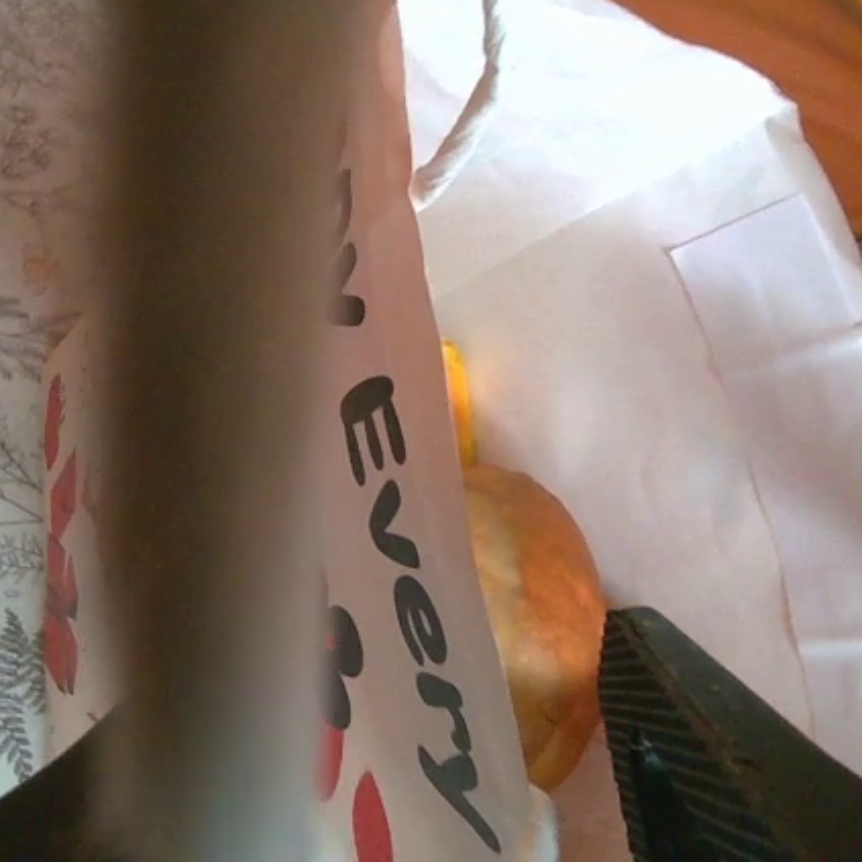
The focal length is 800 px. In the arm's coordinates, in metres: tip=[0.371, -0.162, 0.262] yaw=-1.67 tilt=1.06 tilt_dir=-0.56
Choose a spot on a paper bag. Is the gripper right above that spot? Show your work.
Paper bag: at (384, 496)
Going straight down, the gripper lands at: (439, 644)
Gap right in the image ≈ -0.003 m
Gap up in the image ≈ 0.020 m
Image right, in the arm's axes = (cos(yaw), sin(yaw)) = (cos(-1.67), sin(-1.67)) = (-0.099, -0.995)
Image up, in the arm's axes = (-sin(yaw), cos(yaw)) = (0.995, -0.099)
Move = gap right × image right + gap up × image up = -0.003 × (-0.099, -0.995) + 0.020 × (0.995, -0.099) = (0.020, 0.001) m
Target = tip + move = (0.371, -0.162) + (0.020, 0.001) = (0.391, -0.161) m
Length of the move = √(0.020² + 0.001²) = 0.02002 m
Lined up (within 0.02 m)? 0.02002 ≥ 0.02, so no
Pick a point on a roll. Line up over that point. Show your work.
Roll: at (536, 610)
Going straight down, the gripper lands at: (439, 644)
Gap right in the image ≈ 0.084 m
Gap up in the image ≈ 0.019 m
Image right, in the arm's axes = (cos(yaw), sin(yaw)) = (cos(-1.67), sin(-1.67)) = (-0.099, -0.995)
Image up, in the arm's axes = (-sin(yaw), cos(yaw)) = (0.995, -0.099)
Move = gap right × image right + gap up × image up = 0.084 × (-0.099, -0.995) + 0.019 × (0.995, -0.099) = (0.011, -0.085) m
Target = tip + move = (0.371, -0.162) + (0.011, -0.085) = (0.382, -0.247) m
Length of the move = √(0.011² + (-0.085)²) = 0.086 m
Lined up already (within 0.02 m)? 0.086 ≥ 0.02, so no
